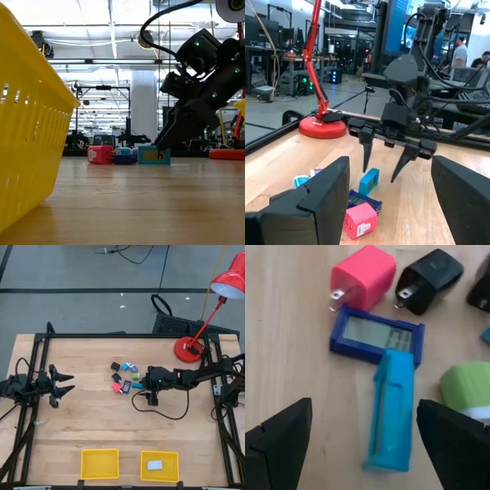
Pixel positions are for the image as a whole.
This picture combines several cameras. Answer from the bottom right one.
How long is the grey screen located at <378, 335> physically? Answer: About 4.6 centimetres
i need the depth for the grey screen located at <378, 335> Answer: About 15.4 centimetres
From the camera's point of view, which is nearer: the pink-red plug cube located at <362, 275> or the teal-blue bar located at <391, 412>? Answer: The teal-blue bar
